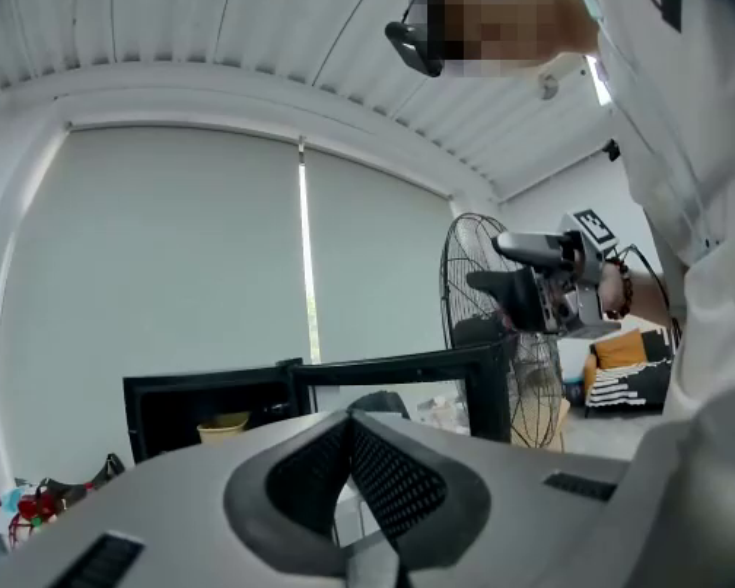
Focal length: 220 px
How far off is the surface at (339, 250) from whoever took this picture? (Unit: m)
1.381 m

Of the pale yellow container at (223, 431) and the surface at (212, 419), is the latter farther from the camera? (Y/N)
Y

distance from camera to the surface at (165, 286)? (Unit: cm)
78.9 cm

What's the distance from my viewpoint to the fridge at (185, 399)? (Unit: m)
0.408 m

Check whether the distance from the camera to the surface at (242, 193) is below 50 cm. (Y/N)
N

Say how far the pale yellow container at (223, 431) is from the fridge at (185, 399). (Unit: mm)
152 mm

